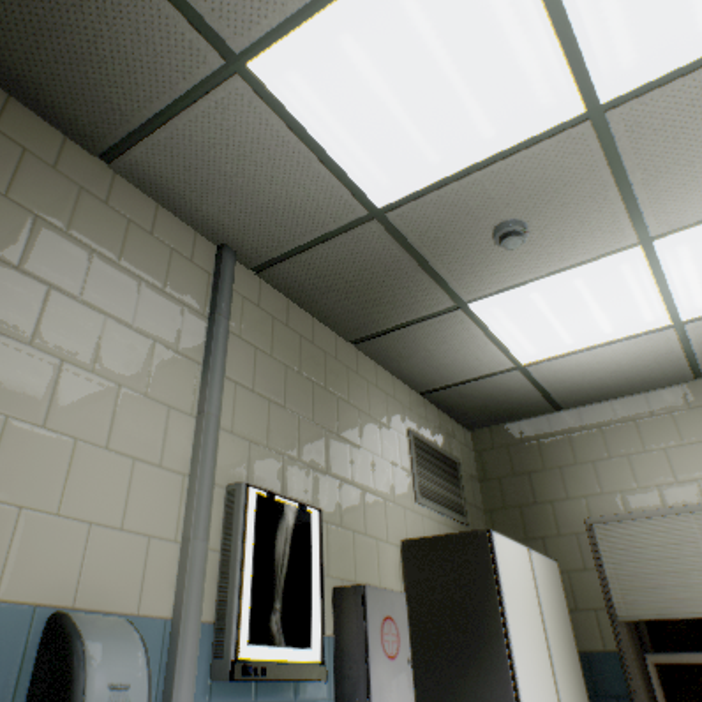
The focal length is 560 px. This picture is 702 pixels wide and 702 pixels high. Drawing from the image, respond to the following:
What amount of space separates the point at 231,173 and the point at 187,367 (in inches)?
34.8

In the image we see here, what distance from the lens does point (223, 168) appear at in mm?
2386

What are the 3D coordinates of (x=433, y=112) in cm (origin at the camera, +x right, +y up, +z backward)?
(32, 96, -219)

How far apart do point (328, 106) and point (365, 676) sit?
244cm

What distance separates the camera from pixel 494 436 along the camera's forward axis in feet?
17.0

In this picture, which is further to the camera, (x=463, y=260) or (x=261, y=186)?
(x=463, y=260)

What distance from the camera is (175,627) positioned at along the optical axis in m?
2.04

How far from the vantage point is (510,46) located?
6.43 ft

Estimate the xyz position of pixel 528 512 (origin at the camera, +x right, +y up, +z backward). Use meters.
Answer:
(1.39, -1.25, -4.81)

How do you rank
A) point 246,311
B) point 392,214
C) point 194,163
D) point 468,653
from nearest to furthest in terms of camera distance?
point 194,163 < point 392,214 < point 246,311 < point 468,653

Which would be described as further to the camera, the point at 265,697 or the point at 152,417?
the point at 265,697

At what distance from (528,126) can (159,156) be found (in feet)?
5.07

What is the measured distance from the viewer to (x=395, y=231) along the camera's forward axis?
2.84 meters

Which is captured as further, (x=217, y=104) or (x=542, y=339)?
(x=542, y=339)

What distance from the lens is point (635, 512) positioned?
4.34m

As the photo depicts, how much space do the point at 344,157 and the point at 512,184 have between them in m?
0.78

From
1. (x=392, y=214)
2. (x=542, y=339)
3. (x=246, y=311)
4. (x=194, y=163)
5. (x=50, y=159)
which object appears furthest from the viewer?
(x=542, y=339)

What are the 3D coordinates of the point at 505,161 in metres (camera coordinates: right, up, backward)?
(0.66, 0.84, -2.44)

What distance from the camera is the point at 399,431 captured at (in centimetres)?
408

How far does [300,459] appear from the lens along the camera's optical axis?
2981 millimetres

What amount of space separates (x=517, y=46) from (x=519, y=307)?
5.86ft

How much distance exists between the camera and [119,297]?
2211 millimetres

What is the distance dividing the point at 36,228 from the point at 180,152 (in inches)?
26.7
